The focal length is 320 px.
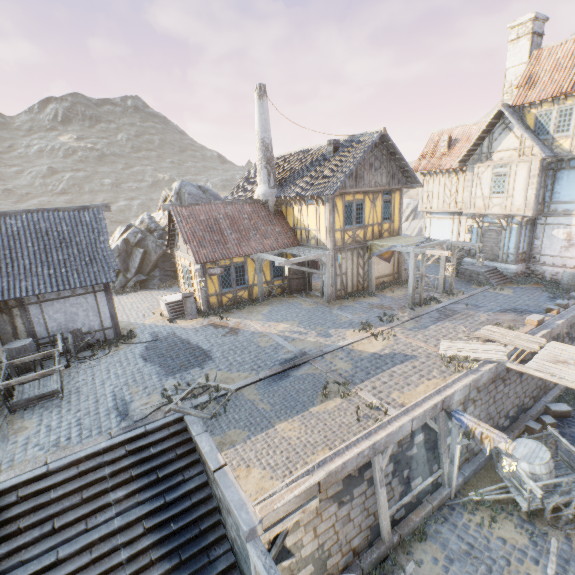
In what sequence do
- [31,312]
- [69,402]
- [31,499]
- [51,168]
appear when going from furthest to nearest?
[51,168] > [31,312] > [69,402] > [31,499]

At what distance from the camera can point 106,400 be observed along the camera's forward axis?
10321 millimetres

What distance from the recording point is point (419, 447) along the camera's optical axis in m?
9.35

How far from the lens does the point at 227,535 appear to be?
784cm

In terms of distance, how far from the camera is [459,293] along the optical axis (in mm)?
18274

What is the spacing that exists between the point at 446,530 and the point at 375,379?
4380 millimetres

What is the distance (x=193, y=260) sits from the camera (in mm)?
16144

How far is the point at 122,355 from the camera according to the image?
523 inches

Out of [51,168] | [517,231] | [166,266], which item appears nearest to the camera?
[517,231]

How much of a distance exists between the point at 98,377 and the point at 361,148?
15830 mm

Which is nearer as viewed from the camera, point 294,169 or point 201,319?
point 201,319

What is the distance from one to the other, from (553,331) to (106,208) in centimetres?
2029

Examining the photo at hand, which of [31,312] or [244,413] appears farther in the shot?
[31,312]

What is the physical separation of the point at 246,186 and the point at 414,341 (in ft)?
57.0

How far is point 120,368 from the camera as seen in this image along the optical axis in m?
12.3

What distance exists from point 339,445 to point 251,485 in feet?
7.69

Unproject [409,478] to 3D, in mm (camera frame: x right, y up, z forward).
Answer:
(3449, -5409, 9162)

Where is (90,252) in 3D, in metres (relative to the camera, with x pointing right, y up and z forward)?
(-8.49, 1.51, 13.61)

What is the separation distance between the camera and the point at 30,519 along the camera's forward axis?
7.09 meters

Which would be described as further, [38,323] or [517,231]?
[517,231]

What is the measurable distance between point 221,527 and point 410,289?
13.4m

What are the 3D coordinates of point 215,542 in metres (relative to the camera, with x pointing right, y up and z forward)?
(-1.77, -6.23, 7.82)

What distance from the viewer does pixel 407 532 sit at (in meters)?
8.91
